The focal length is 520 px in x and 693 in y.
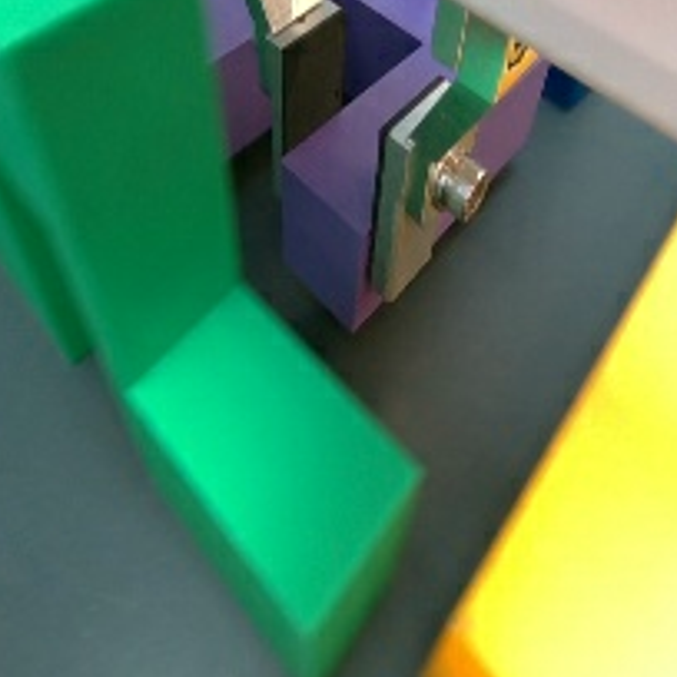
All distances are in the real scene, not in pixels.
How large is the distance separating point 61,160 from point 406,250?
0.091 metres

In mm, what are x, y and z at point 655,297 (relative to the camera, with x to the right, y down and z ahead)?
(77, -8, 129)

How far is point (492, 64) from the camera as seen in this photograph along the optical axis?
105mm

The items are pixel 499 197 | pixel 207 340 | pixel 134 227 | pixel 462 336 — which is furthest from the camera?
pixel 499 197

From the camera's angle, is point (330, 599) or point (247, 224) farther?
point (247, 224)

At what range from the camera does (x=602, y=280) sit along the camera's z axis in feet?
0.598

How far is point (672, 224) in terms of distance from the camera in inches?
7.74

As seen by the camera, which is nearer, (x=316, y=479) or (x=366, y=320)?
(x=316, y=479)

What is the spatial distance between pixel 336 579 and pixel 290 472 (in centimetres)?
1.6

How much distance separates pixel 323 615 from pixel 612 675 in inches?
1.95

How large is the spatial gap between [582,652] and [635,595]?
14 mm

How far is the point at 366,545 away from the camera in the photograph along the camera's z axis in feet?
0.294

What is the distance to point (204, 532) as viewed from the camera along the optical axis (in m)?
0.114

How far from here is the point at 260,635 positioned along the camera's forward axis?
12.4 centimetres

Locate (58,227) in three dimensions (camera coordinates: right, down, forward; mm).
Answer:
(-44, -13, 78)

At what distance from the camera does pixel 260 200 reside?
0.633 feet

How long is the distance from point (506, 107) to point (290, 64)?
0.083 m

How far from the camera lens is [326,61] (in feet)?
0.503

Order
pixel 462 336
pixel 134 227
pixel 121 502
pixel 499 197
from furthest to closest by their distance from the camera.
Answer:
pixel 499 197
pixel 462 336
pixel 121 502
pixel 134 227

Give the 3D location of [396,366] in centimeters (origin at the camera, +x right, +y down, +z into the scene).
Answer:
(1.8, 0.6, 16.2)

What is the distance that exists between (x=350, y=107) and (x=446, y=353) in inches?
2.62

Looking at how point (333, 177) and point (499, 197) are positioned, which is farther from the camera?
point (499, 197)

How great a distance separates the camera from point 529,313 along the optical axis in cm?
17.4
